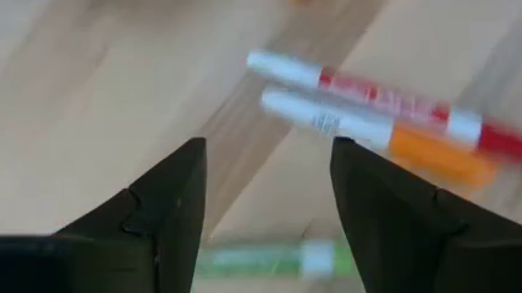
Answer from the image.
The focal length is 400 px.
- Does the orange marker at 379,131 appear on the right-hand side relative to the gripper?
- Yes
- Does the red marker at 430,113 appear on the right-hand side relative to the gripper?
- Yes
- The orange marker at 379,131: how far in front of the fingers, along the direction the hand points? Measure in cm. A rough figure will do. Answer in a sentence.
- In the gripper's forward direction, the gap from the tips to the orange marker at 379,131 measures 4 cm.
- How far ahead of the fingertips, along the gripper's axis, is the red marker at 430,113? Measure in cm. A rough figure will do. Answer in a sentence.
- The along-axis distance from the fingertips to the red marker at 430,113 works out to 4 cm.
